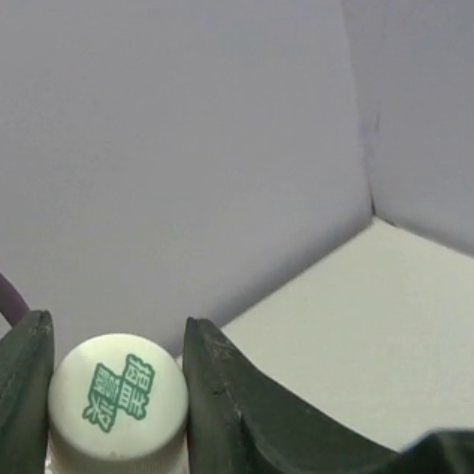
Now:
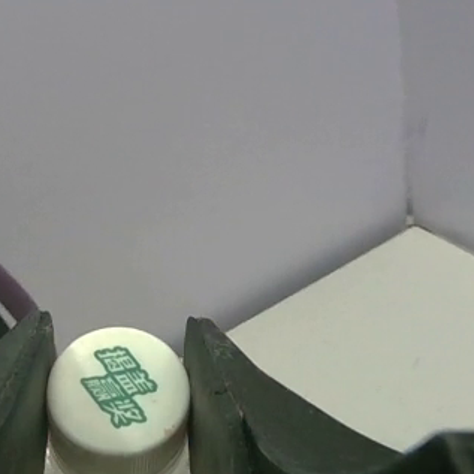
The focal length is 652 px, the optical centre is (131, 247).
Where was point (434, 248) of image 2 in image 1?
[402, 241]
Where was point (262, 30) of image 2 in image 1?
[223, 37]
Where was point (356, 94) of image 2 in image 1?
[318, 95]
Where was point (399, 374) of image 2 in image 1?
[380, 363]
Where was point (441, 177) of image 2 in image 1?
[406, 170]
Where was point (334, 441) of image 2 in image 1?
on the gripper
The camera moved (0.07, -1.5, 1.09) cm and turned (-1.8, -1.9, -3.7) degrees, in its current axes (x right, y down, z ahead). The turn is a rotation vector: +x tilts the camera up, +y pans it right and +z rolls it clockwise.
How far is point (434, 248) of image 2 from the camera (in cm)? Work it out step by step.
Match in image 1: (402, 241)
Lens distortion: small
Corrected for the turn = (402, 241) rotated by (1.8, 1.9, 3.7) degrees = (428, 239)
Disparity in y = 239 - 248 = -9 px, too small to triangulate
Estimated depth ~ 87.8 cm
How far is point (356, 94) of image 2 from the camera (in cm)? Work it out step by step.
Match in image 1: (318, 95)
Lens distortion: small
Corrected for the turn = (318, 95) rotated by (1.8, 1.9, 3.7) degrees = (353, 85)
Disparity in y = 85 - 94 = -9 px, too small to triangulate
Estimated depth ~ 79.5 cm
